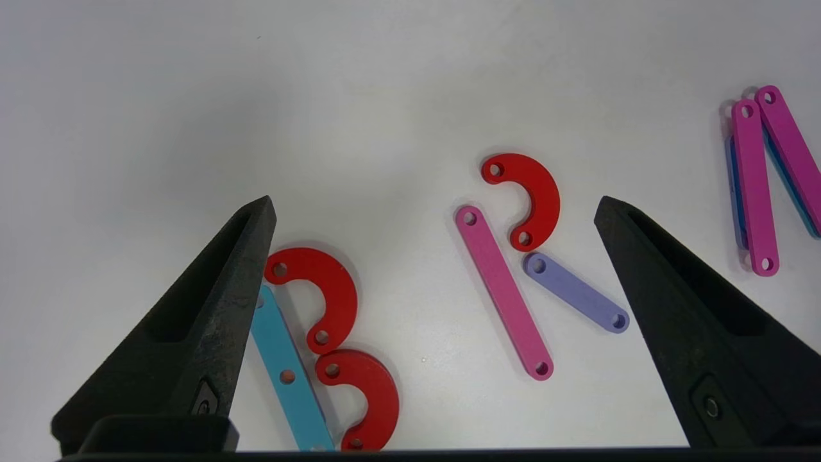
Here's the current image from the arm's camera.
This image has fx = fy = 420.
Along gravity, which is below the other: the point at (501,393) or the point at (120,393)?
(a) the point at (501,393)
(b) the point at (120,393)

(a)

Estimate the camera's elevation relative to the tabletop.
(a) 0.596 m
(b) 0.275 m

(b)

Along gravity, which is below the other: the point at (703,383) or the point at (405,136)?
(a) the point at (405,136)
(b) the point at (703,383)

(a)

